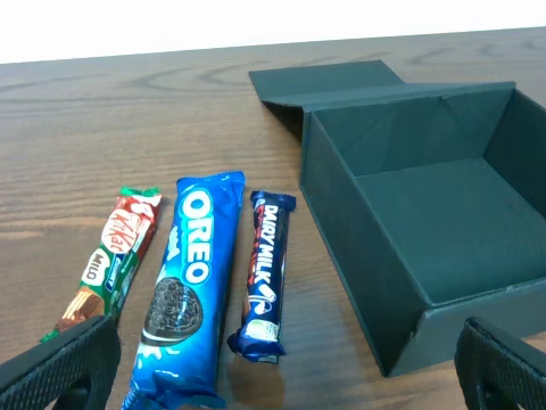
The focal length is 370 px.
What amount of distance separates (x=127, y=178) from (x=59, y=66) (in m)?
0.287

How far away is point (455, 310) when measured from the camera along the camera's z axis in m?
0.170

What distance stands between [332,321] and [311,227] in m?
0.086

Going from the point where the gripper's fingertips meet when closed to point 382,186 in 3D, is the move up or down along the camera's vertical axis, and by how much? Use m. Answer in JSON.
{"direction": "up", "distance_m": 0.051}

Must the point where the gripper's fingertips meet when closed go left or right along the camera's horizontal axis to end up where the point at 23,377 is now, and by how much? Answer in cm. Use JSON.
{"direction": "left", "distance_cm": 4.5}

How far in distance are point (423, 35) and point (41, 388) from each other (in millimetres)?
703

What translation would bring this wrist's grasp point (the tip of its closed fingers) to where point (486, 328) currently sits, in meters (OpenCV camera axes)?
(0.047, -0.005, -0.013)

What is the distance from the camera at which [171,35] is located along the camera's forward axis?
21.69 inches

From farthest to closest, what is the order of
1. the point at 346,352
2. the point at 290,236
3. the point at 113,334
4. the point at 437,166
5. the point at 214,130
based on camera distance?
the point at 214,130, the point at 437,166, the point at 290,236, the point at 346,352, the point at 113,334

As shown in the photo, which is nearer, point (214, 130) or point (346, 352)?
point (346, 352)

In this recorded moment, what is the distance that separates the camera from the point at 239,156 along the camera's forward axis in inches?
14.73

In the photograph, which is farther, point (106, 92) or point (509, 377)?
point (106, 92)

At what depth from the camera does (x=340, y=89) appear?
1.560 ft

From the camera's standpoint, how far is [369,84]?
0.487 metres

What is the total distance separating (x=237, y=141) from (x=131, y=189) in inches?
5.00

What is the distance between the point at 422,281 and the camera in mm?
266

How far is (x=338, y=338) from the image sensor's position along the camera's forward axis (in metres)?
0.238

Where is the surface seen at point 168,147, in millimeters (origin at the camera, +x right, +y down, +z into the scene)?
(-107, -59, 384)

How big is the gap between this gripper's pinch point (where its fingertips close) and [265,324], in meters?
0.127

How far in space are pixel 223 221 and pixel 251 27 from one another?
413 mm

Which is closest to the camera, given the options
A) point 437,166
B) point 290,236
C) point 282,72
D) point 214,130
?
point 290,236

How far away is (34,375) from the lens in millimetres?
67

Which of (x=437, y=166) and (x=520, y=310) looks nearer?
(x=520, y=310)

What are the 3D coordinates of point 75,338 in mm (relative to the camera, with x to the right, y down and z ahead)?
(-42, 28, 79)

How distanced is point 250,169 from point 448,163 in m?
0.197

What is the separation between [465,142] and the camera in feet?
1.151

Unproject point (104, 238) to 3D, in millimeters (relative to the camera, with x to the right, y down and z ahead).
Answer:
(-117, 23, 260)
